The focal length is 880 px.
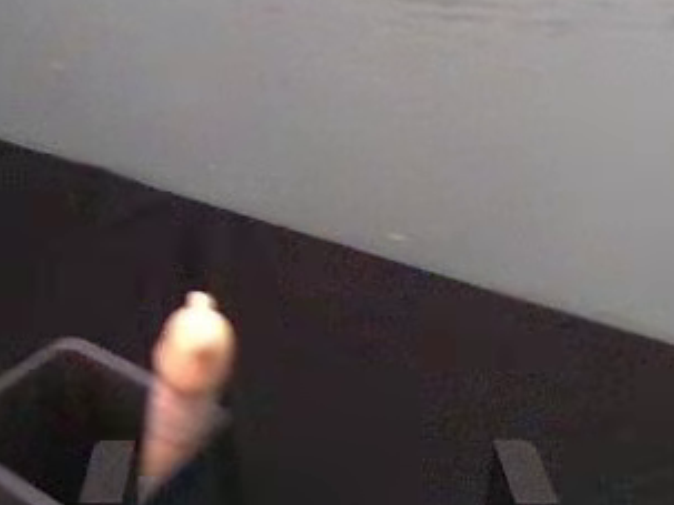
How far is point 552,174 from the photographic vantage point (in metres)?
0.459

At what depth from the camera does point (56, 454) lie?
261mm

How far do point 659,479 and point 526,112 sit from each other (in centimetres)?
18.4

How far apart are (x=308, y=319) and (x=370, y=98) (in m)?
0.130

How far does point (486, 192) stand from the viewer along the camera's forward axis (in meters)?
0.485

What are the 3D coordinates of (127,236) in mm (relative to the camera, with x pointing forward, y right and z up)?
(554, -134, 10)

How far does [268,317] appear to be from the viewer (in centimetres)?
48.4

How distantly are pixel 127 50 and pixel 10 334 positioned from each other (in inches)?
8.53

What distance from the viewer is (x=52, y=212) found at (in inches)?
23.04

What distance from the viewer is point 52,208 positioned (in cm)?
58.8

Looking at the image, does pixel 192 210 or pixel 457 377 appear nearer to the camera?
pixel 457 377

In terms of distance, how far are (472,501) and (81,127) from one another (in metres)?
0.413

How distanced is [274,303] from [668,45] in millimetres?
240

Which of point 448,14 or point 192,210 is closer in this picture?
point 448,14

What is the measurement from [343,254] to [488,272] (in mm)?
85

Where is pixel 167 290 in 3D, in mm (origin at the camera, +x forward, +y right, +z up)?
(505, -98, -22)

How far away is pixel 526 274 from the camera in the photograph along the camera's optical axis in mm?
495

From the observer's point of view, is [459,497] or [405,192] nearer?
[459,497]

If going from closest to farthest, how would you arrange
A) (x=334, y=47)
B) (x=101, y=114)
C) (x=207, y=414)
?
1. (x=207, y=414)
2. (x=334, y=47)
3. (x=101, y=114)

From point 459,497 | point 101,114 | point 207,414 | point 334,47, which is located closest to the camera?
point 207,414

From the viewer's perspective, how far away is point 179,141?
1.957 feet

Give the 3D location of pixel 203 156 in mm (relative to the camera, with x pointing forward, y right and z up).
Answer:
(591, -91, 65)

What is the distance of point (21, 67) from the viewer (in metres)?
0.653
